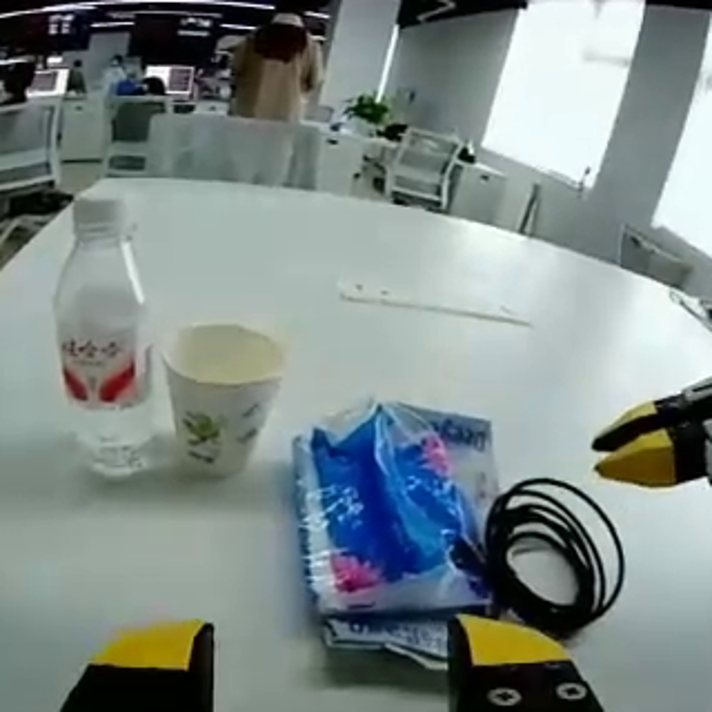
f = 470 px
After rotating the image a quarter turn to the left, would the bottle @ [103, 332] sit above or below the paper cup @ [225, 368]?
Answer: below
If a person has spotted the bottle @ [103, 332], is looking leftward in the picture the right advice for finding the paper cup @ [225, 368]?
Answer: no
